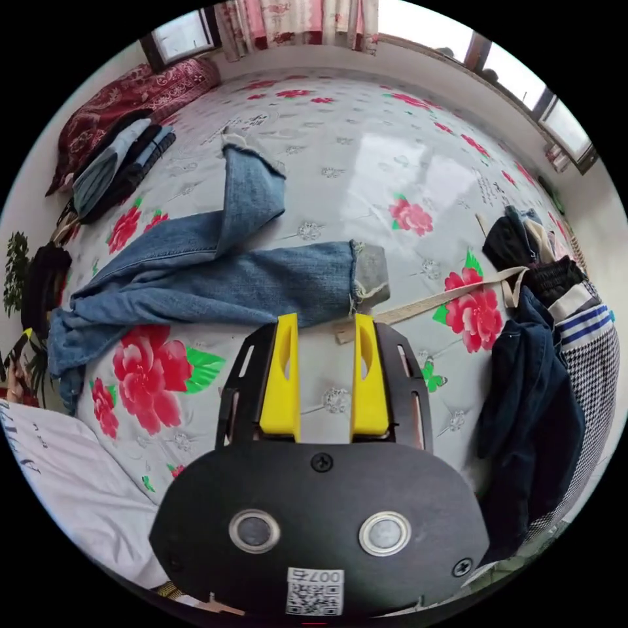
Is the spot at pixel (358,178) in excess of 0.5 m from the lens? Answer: No
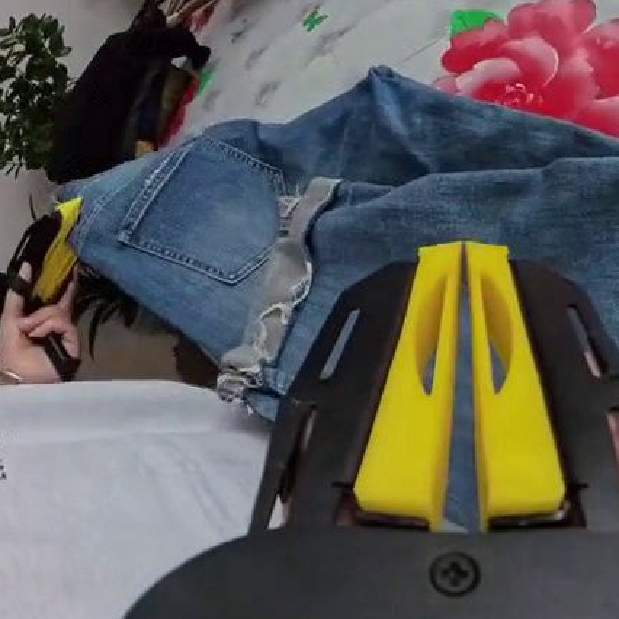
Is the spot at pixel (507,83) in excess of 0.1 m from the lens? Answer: Yes
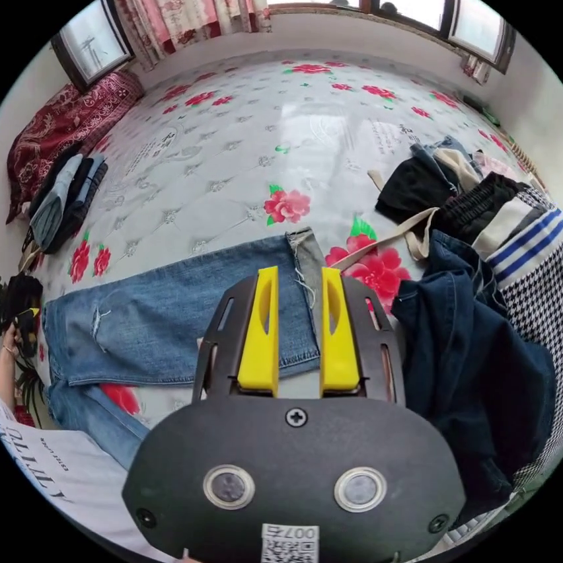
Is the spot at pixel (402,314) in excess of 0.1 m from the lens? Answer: Yes
